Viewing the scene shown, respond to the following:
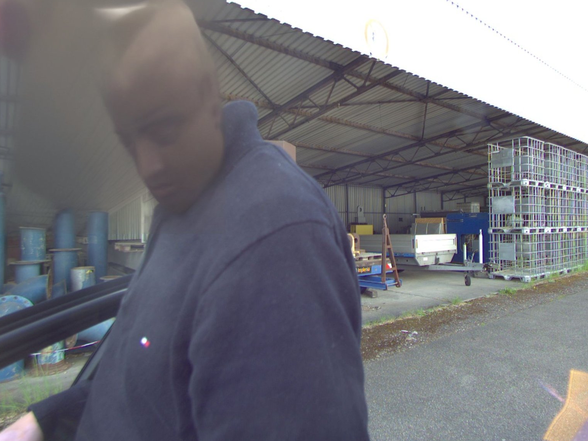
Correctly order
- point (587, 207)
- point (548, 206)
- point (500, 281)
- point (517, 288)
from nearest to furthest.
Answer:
point (517, 288)
point (500, 281)
point (548, 206)
point (587, 207)

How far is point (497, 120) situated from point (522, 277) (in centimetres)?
741

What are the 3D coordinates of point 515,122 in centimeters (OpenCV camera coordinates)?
(837, -330, 1281)

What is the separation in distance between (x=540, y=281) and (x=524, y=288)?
1.21 metres

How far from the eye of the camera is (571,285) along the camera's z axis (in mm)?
8324

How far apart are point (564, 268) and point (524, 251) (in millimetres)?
1153

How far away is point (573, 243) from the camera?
10.8 m

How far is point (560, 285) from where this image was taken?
8327 mm

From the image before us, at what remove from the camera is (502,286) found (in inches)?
319

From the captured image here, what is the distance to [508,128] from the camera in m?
15.5

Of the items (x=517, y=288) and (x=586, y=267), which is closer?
(x=517, y=288)

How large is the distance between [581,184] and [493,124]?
3867 mm

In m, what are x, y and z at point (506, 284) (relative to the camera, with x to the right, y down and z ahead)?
(5.26, 1.41, 8.43)

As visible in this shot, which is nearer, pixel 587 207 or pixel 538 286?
pixel 538 286

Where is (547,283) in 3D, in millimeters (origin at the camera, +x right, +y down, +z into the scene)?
(6308, 1405, 8507)

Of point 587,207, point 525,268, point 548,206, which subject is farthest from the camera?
point 587,207

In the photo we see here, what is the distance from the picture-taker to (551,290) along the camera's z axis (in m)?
7.67

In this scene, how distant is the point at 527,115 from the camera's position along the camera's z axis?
8.74 meters

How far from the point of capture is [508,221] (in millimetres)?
10099

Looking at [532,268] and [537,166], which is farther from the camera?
[532,268]

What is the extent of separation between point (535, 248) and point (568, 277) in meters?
1.46

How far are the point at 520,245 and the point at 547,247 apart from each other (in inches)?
27.5

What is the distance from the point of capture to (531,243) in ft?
32.0
